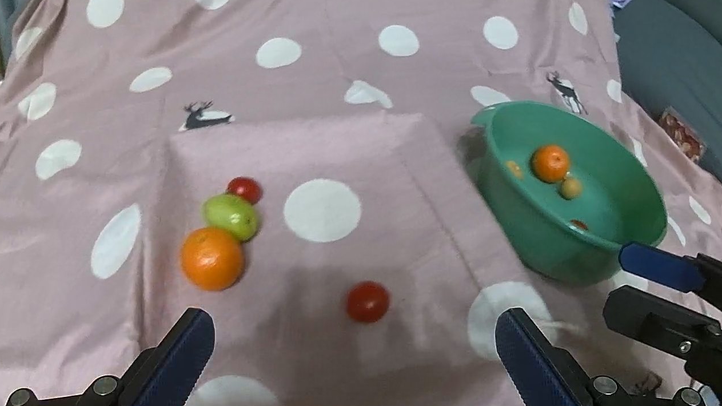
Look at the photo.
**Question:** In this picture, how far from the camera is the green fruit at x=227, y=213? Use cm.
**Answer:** 26.0 cm

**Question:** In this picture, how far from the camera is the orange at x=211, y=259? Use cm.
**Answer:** 22.3 cm

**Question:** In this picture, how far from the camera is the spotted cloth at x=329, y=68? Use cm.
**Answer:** 48.3 cm

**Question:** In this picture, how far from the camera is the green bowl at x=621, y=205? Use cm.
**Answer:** 31.6 cm

